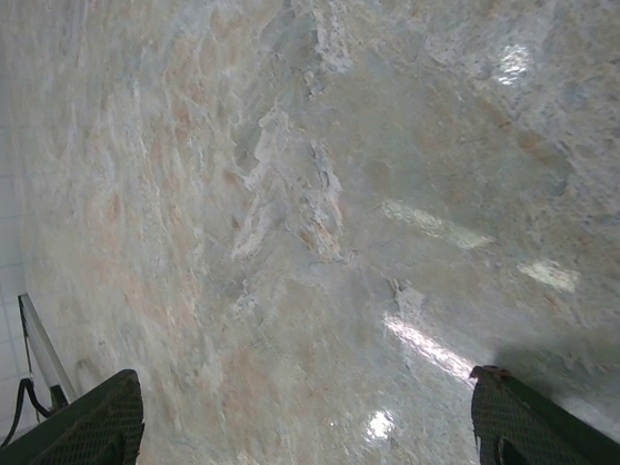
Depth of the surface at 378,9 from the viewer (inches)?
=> roughly 4.0 inches
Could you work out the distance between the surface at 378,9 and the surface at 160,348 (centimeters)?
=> roughly 21.3 centimeters
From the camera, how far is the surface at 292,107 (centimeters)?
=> roughly 12.9 centimeters
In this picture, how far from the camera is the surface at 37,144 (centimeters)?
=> roughly 41.0 centimeters
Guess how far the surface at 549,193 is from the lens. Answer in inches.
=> roughly 3.2 inches
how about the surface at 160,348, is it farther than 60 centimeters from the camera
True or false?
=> false
